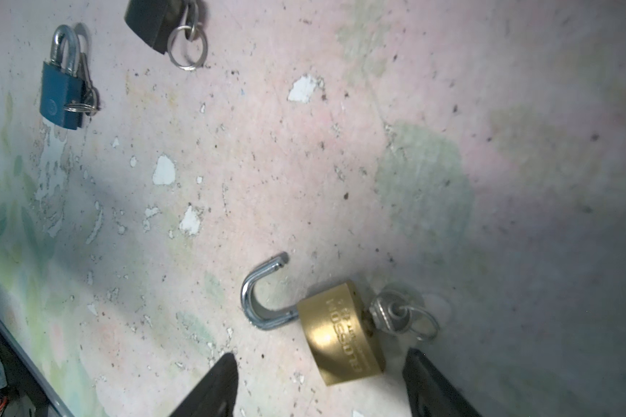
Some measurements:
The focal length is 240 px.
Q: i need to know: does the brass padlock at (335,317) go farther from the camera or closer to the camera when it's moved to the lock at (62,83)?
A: Farther
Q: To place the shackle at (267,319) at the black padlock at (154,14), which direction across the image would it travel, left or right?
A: Left
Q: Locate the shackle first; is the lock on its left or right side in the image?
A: Left
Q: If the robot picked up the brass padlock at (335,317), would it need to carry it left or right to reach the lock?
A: Left
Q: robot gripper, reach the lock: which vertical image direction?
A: Up
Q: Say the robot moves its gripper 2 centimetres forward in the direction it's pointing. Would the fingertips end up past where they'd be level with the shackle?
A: No
